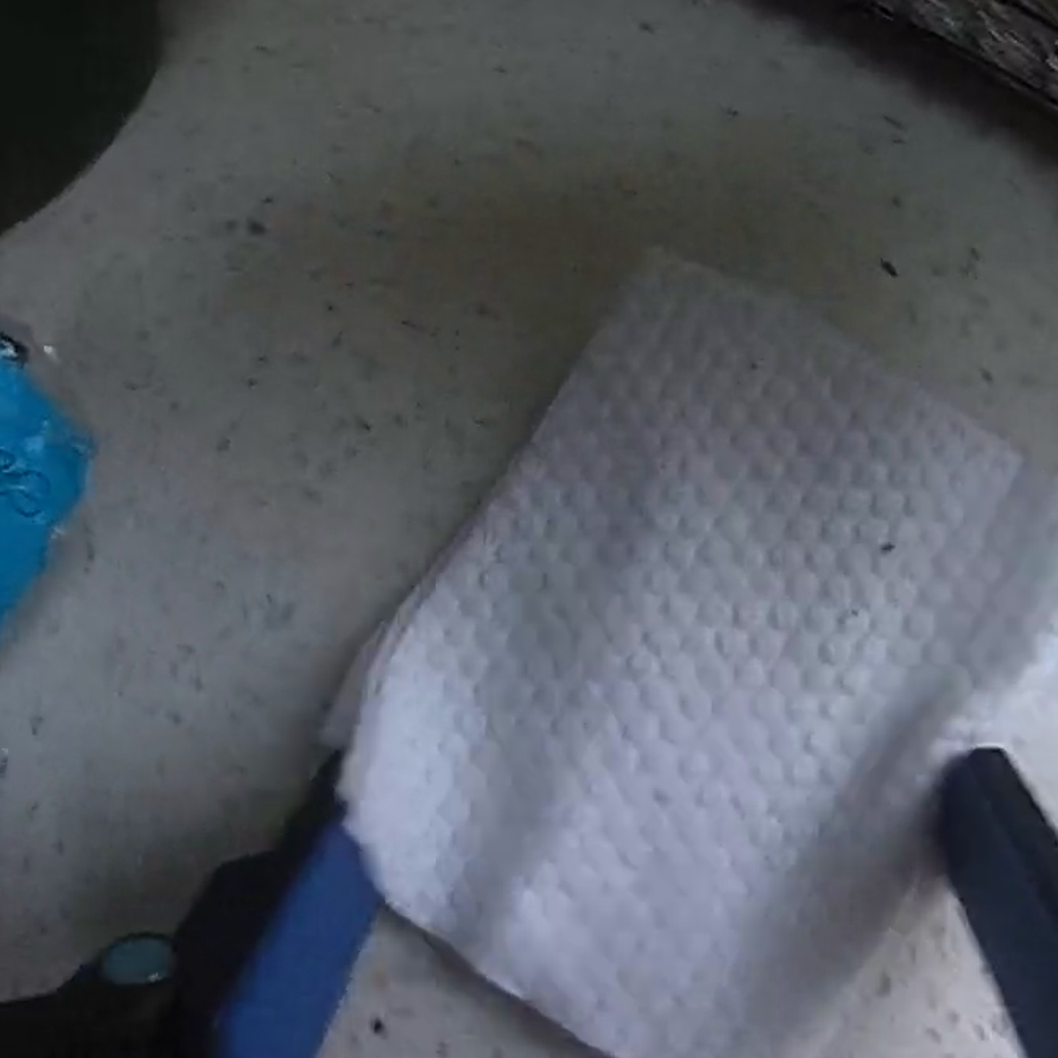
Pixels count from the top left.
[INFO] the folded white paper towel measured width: 69 millimetres.
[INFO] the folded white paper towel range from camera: 112 millimetres.
